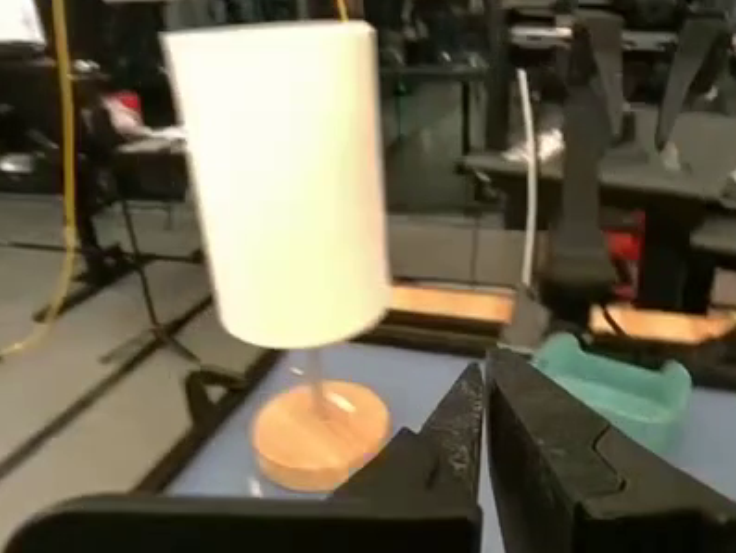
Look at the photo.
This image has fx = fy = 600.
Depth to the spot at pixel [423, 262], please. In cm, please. 313 centimetres
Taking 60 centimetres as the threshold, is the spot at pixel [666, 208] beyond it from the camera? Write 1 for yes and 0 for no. 1
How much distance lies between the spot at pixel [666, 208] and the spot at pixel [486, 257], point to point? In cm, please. 219 centimetres
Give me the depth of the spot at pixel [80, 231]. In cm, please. 326 centimetres
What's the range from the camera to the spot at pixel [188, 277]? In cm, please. 339 centimetres
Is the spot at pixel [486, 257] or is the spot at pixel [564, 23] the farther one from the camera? the spot at pixel [486, 257]
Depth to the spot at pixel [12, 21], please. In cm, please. 384 centimetres
